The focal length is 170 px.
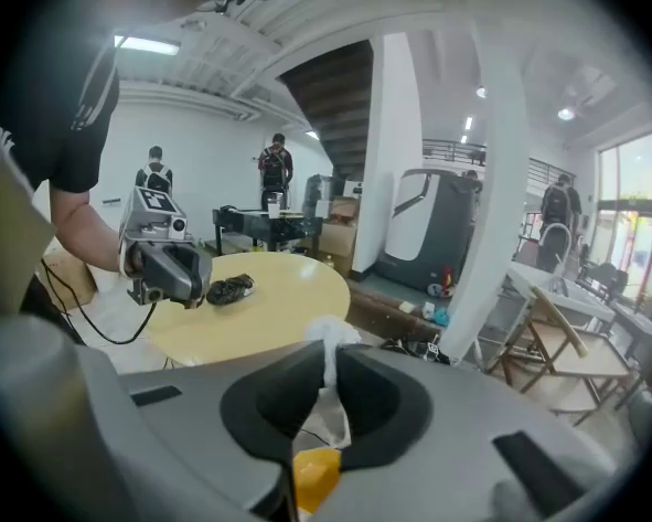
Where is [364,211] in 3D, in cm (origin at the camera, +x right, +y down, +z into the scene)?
(30.7, -39.5, 128.8)

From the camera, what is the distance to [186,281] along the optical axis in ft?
0.452

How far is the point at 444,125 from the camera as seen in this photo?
399.7 cm

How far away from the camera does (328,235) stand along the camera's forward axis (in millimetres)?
1473

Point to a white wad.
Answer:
(332, 336)

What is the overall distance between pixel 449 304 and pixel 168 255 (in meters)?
1.494

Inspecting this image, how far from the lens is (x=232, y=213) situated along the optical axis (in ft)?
3.879

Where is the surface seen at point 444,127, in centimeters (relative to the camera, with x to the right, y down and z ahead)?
(403.6, -452.3, 410.7)

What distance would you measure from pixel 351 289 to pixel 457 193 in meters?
1.134

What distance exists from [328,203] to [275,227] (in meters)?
1.159

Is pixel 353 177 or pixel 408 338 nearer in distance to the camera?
pixel 408 338

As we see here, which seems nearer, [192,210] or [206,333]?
[206,333]

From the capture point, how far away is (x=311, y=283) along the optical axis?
520 mm

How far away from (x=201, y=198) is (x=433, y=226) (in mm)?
3342

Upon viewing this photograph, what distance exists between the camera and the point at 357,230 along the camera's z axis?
1.364 meters

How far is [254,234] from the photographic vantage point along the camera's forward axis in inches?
40.59

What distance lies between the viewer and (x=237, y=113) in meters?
2.163

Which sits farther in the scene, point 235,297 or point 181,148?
point 181,148
